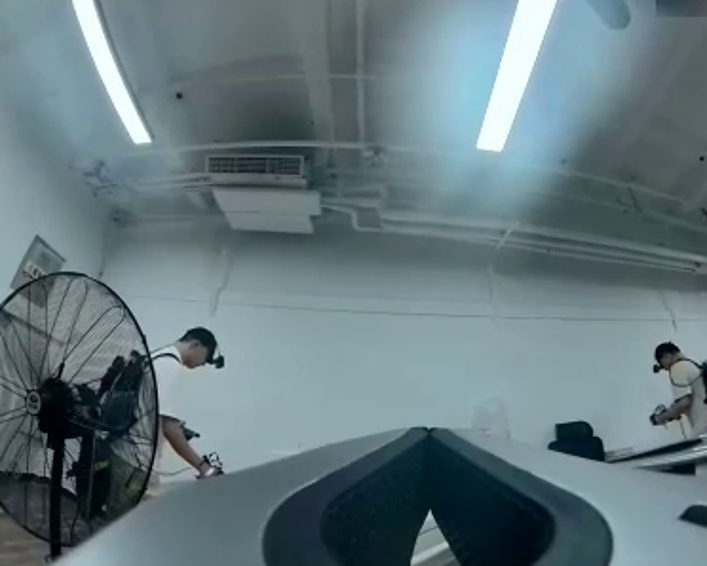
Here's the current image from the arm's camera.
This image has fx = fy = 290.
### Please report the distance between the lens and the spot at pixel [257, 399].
7.6 ft

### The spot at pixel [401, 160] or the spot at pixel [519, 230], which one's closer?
The spot at pixel [519, 230]

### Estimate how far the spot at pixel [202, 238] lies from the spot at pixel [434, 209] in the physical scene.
8.3 ft

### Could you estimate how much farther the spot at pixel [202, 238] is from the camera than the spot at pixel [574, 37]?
5.8 ft

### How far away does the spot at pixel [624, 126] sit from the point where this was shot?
6.1 ft

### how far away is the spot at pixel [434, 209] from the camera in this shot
9.0 ft

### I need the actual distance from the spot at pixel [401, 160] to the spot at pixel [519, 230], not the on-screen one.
4.4 ft

